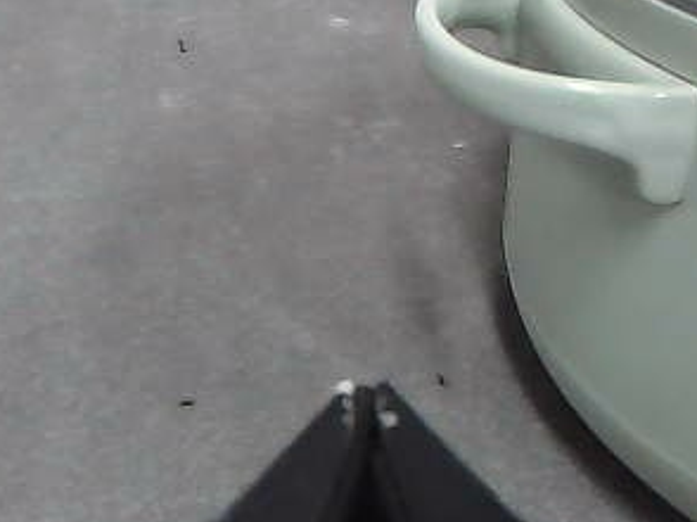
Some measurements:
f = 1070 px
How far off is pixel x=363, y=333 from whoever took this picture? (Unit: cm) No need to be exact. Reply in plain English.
From the lens, pixel x=363, y=333 is about 33 centimetres away.

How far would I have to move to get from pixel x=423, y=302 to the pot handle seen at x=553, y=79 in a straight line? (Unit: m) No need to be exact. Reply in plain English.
The straight-line distance between pixel x=423, y=302 and the pot handle seen at x=553, y=79 is 0.15 metres.

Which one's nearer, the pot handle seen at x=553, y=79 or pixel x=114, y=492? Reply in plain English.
Between the pot handle seen at x=553, y=79 and pixel x=114, y=492, the lens is nearest to the pot handle seen at x=553, y=79.

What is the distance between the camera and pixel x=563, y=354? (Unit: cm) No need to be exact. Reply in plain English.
The estimated depth of pixel x=563, y=354 from the camera is 26 centimetres.

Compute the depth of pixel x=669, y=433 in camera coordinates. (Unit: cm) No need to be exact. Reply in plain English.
Pixel x=669, y=433 sits 23 centimetres from the camera.

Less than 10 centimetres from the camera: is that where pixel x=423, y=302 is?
no

